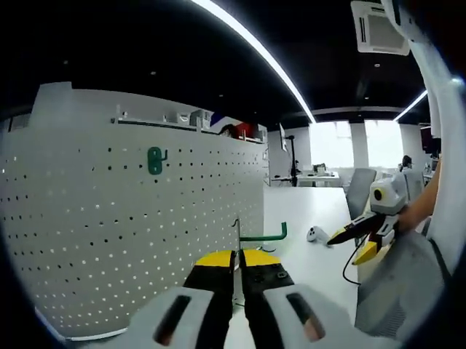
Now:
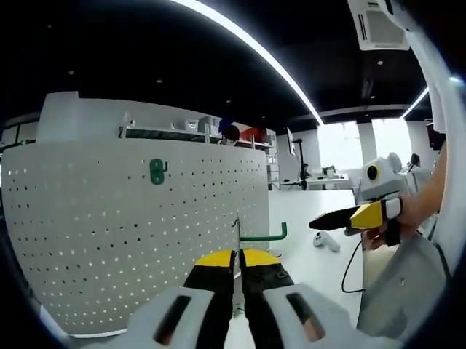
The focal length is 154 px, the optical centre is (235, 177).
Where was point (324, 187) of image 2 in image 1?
[314, 184]
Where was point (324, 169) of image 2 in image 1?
[314, 167]
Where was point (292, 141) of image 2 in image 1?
[284, 137]
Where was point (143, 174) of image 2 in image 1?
[140, 163]
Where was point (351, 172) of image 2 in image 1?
[341, 171]
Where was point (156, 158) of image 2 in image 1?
[155, 146]
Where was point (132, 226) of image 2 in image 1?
[127, 219]
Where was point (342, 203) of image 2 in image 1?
[334, 200]
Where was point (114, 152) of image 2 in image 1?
[110, 139]
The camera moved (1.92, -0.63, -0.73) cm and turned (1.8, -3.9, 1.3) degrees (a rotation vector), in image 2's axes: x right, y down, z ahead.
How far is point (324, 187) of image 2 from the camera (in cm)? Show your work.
In image 1: (314, 184)
Lens distortion: too large to triangulate
Depth ~ 358.7 cm
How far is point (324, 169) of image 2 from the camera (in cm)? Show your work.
In image 1: (314, 167)
Lens distortion: too large to triangulate
Depth ~ 353.1 cm
